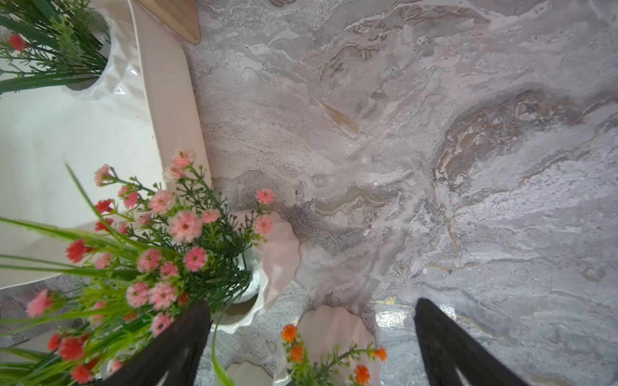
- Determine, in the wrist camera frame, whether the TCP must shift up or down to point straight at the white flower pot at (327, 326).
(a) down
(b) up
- (a)
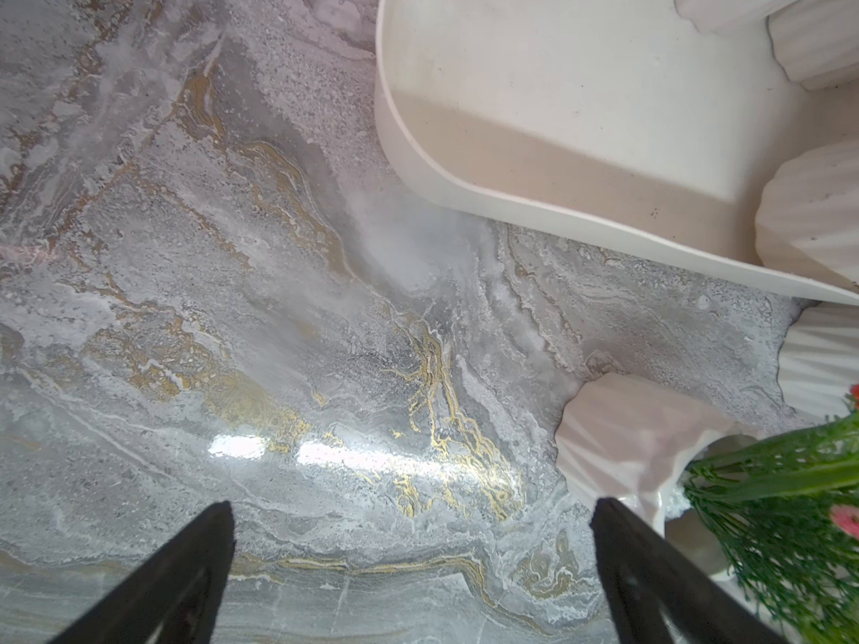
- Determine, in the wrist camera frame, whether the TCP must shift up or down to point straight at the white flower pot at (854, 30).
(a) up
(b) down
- (a)
